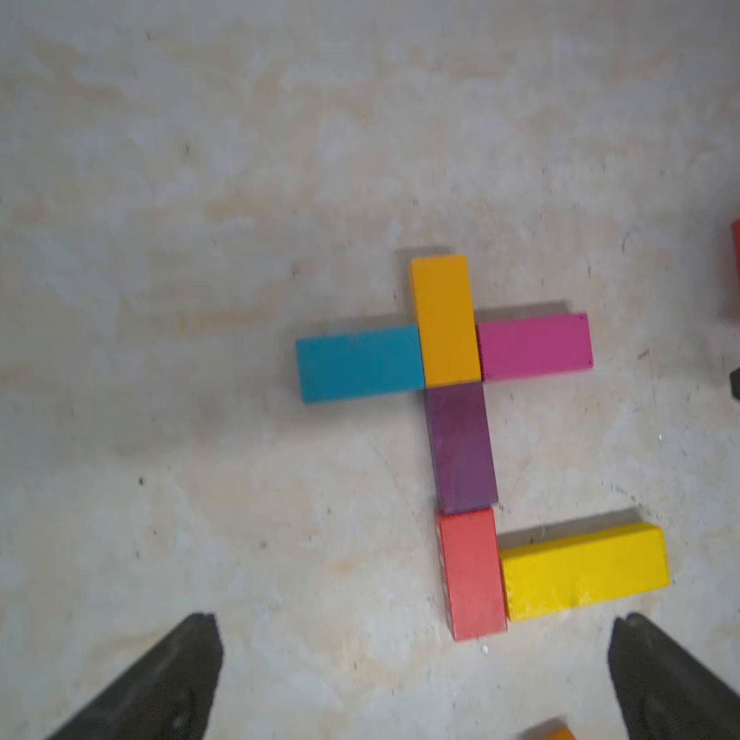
From the image, the width of the purple block seen at (457, 414) is estimated at 2.9 centimetres.
